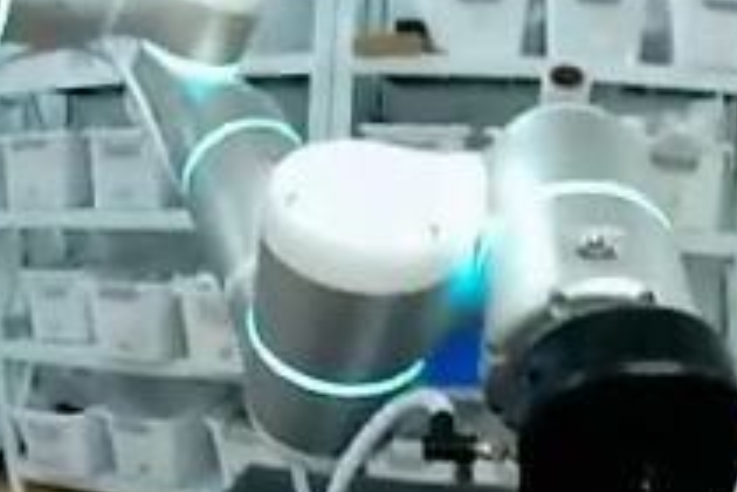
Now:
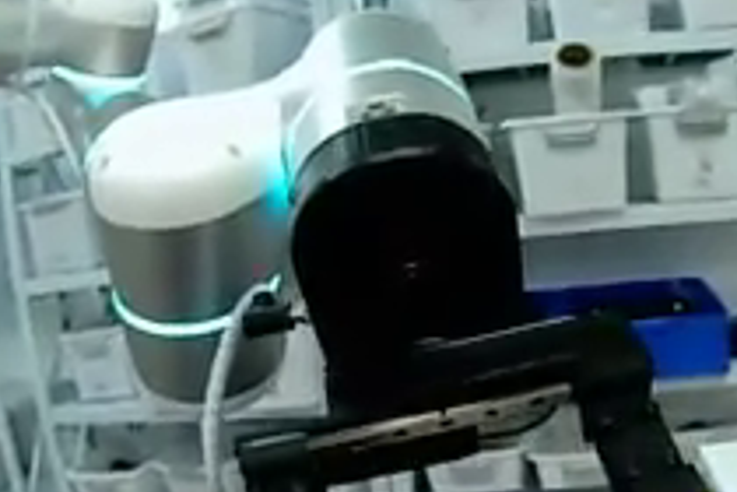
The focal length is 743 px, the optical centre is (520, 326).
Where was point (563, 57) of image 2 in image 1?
[555, 77]
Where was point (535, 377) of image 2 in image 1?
moved
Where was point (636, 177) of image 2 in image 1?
hidden
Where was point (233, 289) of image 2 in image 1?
moved
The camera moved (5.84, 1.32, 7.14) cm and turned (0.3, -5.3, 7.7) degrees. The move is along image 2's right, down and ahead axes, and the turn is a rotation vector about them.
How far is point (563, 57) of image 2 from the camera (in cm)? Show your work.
Same point in image 1: (555, 77)
Lens distortion: too large to triangulate
Estimated depth: about 157.3 cm
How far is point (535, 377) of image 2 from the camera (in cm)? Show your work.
Same point in image 1: it moved, so can't triangulate
Estimated depth: about 22.8 cm
